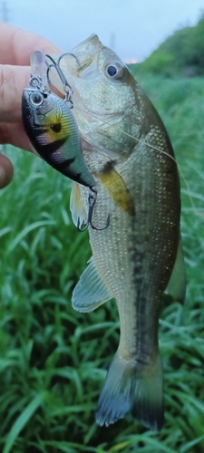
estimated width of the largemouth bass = 0.05 m
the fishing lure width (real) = 0.02 m
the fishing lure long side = 0.07 m
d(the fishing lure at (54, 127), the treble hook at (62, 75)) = 0.04 m
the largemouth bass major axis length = 0.18 m
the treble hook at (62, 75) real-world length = 0.02 m
